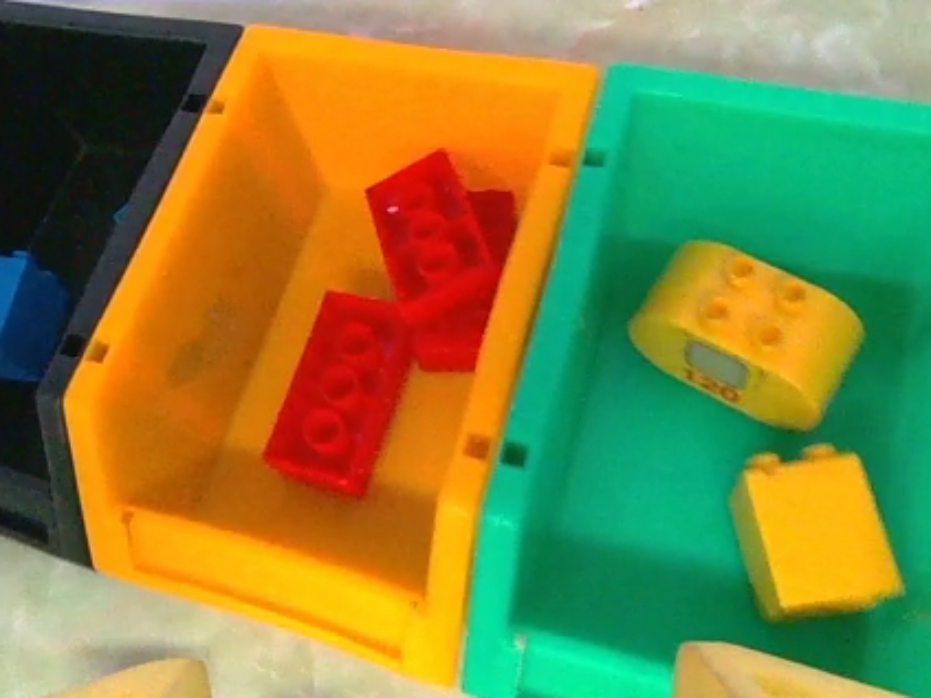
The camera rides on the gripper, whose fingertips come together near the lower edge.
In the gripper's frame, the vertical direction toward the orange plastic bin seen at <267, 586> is down.
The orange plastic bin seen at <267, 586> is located 167 mm from the end effector's fingertips.
